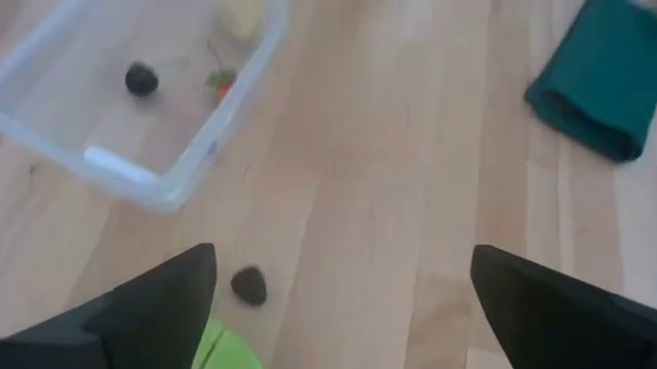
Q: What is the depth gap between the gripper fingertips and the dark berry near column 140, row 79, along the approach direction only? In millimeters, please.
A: Looks like 214 millimeters.
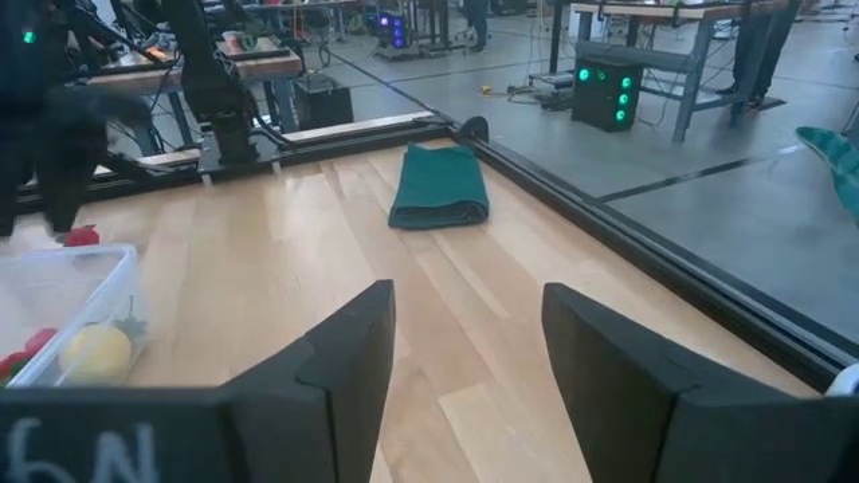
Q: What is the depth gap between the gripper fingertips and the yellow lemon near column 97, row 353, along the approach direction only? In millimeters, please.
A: Looks like 155 millimeters.
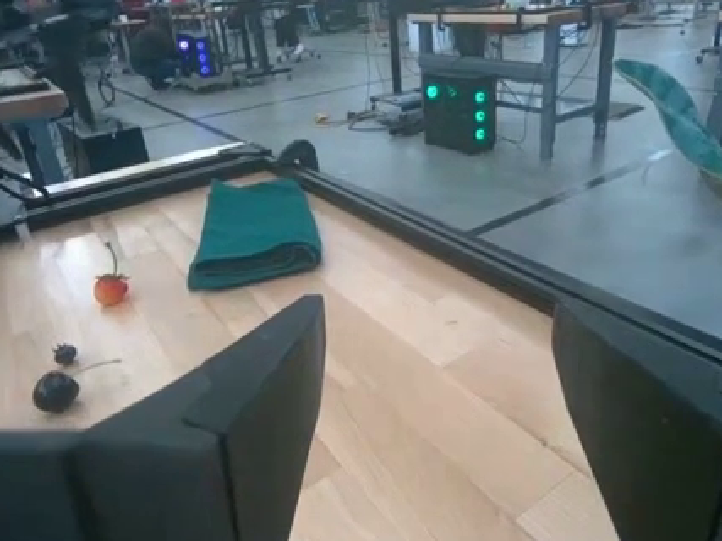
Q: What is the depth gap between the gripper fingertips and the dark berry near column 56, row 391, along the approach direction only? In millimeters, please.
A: Looks like 195 millimeters.
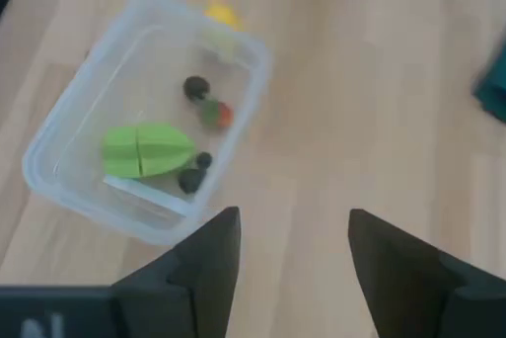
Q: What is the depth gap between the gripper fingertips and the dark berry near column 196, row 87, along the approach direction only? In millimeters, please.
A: Looks like 232 millimeters.
